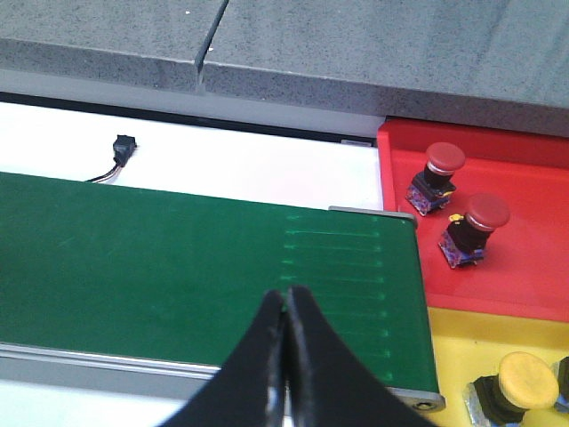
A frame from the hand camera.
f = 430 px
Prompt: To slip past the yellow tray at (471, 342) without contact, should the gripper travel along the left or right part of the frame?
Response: left

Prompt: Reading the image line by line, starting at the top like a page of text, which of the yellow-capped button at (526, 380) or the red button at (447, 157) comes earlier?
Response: the red button

